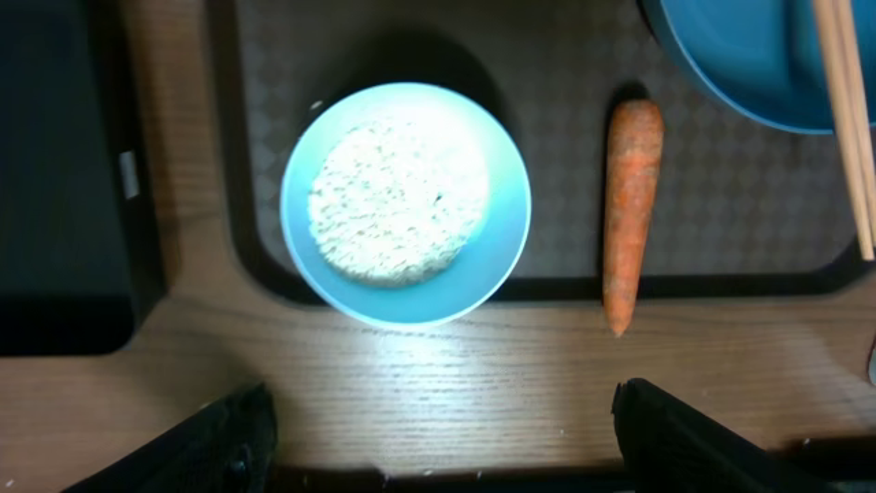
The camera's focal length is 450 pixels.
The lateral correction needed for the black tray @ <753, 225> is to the right.
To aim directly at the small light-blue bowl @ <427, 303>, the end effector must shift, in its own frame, down.
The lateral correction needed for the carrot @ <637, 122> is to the right.
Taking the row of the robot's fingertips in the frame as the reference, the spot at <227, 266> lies above it.
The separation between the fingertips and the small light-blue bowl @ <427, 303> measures 15cm.
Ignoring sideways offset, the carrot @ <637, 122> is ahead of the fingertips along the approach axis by 17cm.
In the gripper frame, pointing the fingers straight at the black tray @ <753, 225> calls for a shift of 20cm to the right and 4cm down.
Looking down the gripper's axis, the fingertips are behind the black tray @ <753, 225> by 19cm.
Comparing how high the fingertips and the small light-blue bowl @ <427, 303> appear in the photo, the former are lower.
